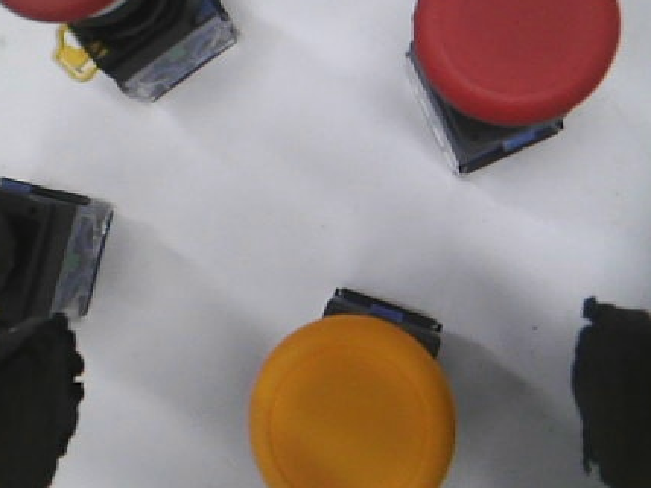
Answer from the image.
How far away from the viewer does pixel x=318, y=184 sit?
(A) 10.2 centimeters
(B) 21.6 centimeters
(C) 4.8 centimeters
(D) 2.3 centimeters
B
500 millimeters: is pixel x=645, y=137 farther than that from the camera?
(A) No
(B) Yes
A
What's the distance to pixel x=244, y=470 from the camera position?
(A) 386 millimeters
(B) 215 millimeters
B
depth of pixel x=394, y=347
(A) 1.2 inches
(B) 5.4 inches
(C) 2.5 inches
B
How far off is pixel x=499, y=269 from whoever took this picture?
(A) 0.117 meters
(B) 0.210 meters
B
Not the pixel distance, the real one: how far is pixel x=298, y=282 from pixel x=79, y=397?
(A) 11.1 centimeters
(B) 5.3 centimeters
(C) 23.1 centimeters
A
